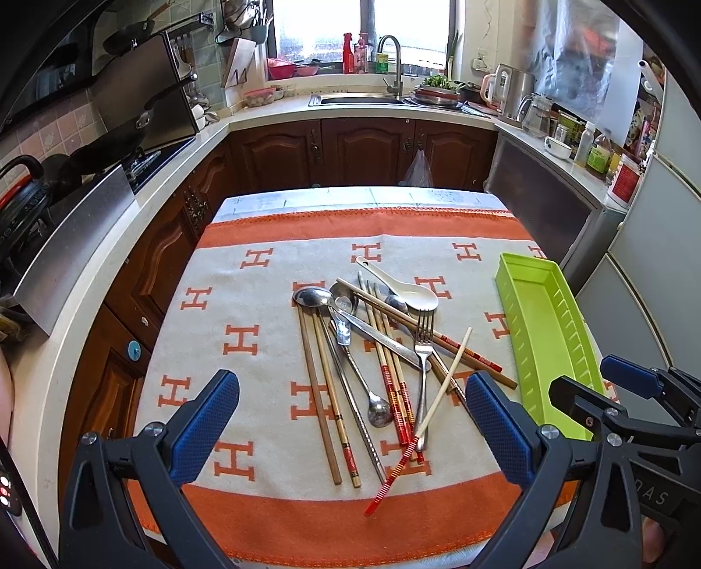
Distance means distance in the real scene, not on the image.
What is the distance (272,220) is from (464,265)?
13.87 inches

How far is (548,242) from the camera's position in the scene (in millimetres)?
707

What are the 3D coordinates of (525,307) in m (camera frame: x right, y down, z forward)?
(0.267, 0.015, 0.345)

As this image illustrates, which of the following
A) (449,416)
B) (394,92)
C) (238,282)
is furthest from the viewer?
(394,92)

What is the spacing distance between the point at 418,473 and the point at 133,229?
560mm

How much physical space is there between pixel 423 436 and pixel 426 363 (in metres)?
0.086

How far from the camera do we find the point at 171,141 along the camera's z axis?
2.353 feet

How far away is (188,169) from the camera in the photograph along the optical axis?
1.776 ft

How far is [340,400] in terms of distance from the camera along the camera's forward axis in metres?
0.270

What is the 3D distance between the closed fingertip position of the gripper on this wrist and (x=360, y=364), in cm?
17.3

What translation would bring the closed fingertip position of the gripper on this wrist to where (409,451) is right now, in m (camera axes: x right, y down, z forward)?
(0.058, 0.113, 0.092)

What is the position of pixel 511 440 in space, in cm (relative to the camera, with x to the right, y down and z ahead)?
(5.4, 4.8, 6.8)

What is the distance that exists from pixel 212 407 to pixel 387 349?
0.240m

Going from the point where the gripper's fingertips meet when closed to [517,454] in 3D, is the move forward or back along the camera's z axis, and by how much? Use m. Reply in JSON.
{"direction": "back", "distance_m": 0.067}

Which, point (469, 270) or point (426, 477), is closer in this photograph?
point (426, 477)

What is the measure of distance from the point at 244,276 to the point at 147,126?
617mm

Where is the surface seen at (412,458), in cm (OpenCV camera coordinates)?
(6.1, 15.7, 22.4)

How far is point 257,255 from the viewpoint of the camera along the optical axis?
417mm

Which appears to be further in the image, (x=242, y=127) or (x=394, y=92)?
(x=394, y=92)

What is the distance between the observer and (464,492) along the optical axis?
7.75 inches

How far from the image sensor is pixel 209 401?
0.279ft

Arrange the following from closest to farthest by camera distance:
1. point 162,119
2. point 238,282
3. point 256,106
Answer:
point 238,282 → point 162,119 → point 256,106

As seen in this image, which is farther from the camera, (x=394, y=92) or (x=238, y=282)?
(x=394, y=92)

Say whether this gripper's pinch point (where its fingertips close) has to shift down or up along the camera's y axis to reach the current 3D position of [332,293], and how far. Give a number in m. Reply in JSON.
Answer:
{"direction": "up", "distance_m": 0.040}

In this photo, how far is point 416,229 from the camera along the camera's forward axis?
0.461 m

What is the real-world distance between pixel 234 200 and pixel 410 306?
0.468 metres

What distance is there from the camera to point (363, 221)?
47.2 centimetres
